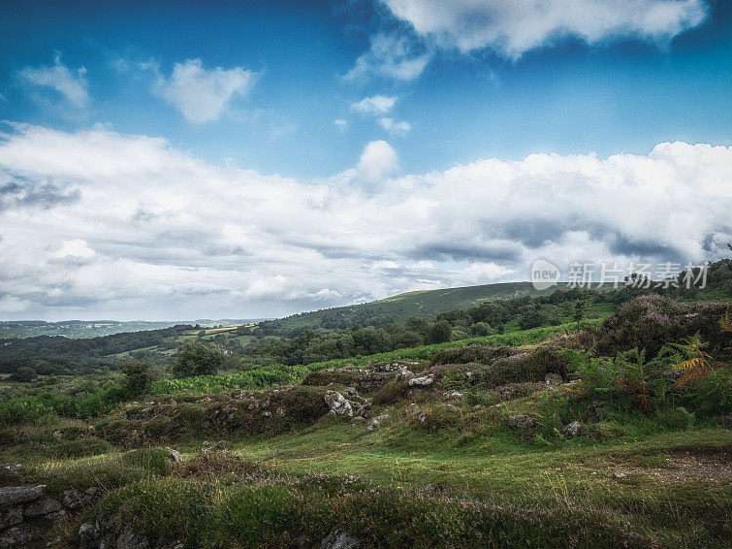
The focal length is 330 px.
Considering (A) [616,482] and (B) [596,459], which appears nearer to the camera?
(A) [616,482]

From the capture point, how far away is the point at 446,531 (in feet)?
15.1

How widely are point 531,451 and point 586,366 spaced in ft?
12.0

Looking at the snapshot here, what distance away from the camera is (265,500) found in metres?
6.34

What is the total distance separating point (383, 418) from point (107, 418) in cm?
1927

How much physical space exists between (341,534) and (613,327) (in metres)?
16.0

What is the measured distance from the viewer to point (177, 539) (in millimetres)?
6551

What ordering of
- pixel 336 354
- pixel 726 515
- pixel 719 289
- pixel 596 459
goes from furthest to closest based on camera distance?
pixel 336 354 > pixel 719 289 > pixel 596 459 > pixel 726 515

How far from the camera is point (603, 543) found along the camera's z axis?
394 cm

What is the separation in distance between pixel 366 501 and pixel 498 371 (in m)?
14.1

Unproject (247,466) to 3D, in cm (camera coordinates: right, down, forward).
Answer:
(-360, 584, 981)

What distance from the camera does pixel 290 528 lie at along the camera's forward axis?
19.3 feet

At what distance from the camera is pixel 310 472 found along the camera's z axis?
26.6ft

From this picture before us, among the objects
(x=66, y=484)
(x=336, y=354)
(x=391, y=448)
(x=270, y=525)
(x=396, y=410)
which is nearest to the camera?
(x=270, y=525)

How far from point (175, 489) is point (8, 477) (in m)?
5.59

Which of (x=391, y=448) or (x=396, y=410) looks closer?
(x=391, y=448)

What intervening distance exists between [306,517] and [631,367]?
992cm

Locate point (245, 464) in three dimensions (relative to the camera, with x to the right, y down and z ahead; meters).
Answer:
(-3.75, 5.93, 10.07)

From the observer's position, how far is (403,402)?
18182mm

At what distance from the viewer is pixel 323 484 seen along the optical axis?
707 centimetres

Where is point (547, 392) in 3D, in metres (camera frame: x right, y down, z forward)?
(6.62, 4.37, 12.16)

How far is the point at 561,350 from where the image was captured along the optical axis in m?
16.6

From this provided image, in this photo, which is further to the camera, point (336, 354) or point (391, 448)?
point (336, 354)
